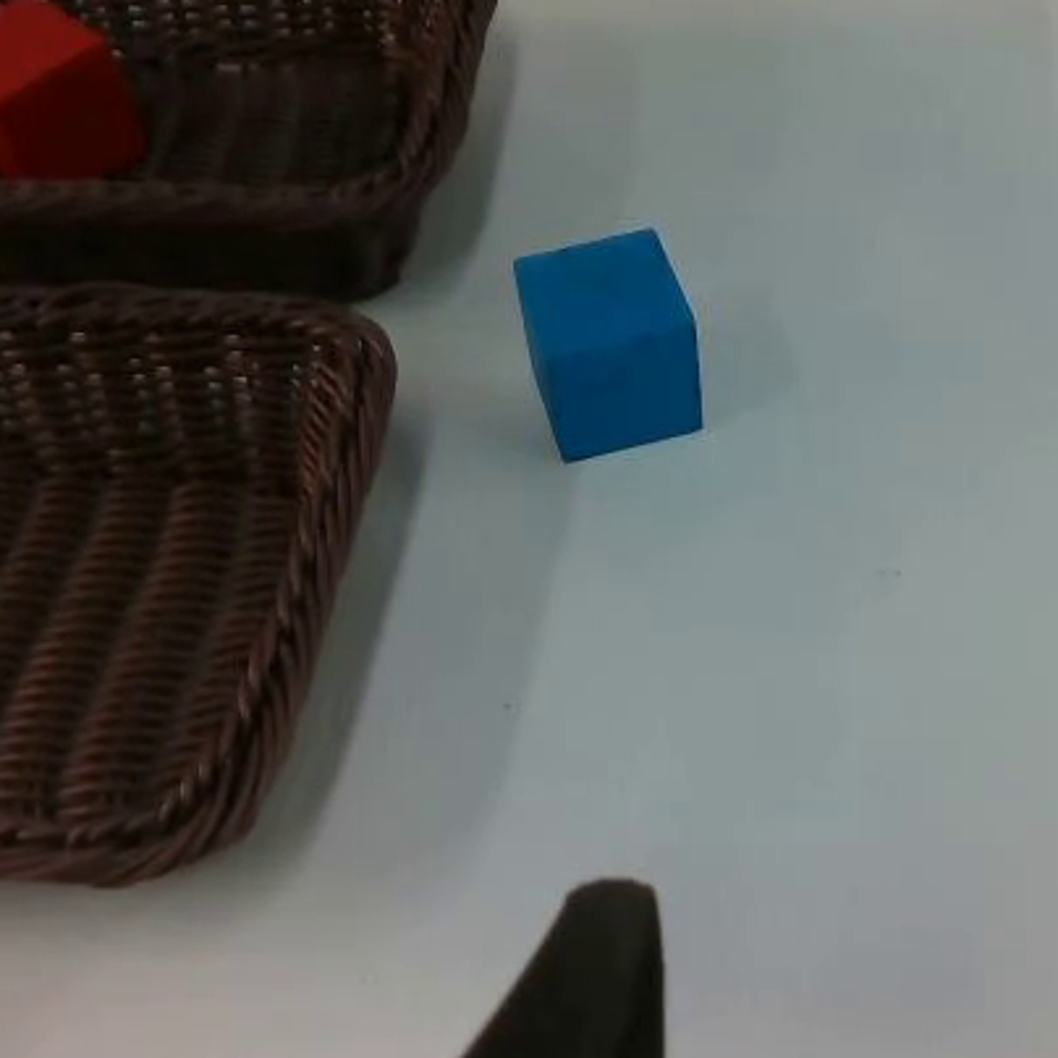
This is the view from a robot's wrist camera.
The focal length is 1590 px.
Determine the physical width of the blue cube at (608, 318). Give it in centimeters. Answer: 5.2
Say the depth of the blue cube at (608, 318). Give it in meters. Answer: 0.496
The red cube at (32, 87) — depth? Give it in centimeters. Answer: 55.6
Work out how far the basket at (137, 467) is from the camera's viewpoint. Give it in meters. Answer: 0.510
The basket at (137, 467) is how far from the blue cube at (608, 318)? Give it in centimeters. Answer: 15.8
